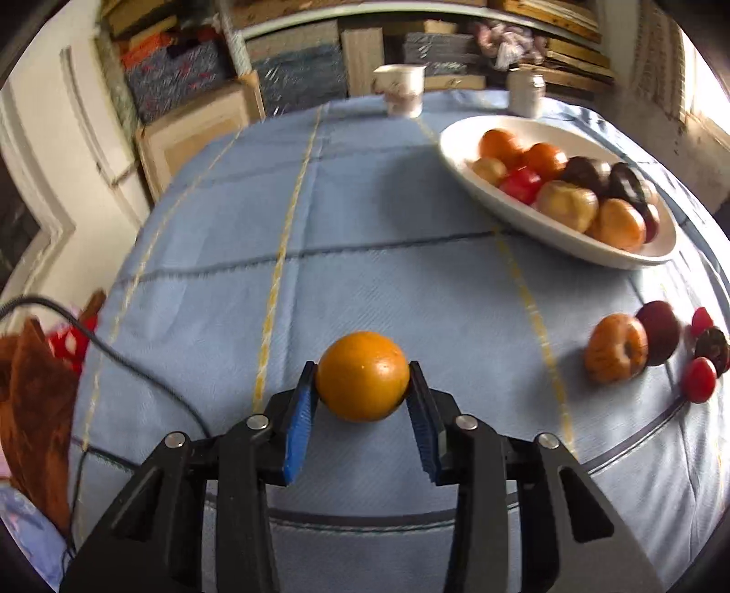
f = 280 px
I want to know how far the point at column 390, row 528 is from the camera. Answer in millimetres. 89 mm.
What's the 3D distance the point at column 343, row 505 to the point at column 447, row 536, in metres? The distance is about 0.048 m.
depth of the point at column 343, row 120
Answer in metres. 0.376 m or so.
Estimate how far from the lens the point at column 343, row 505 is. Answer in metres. Looks like 0.098 m.
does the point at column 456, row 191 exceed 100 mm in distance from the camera yes
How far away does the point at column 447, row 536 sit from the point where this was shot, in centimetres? Estimated at 8.3 cm.
